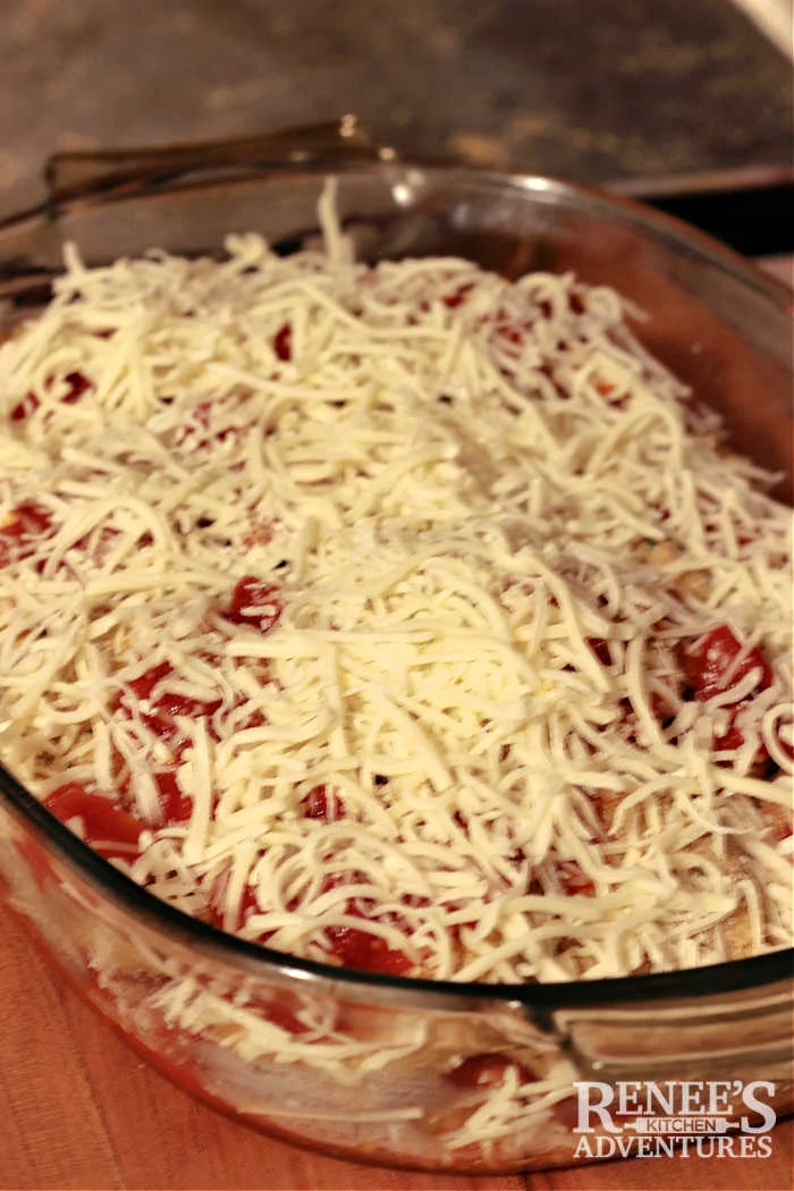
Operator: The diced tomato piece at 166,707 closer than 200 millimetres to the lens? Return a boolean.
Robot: False
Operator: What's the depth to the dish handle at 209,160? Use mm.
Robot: 558
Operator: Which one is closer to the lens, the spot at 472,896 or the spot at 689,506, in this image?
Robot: spot at 472,896
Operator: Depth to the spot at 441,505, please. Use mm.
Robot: 454
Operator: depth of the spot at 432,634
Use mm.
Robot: 414
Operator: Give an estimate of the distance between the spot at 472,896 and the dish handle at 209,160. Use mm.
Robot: 268
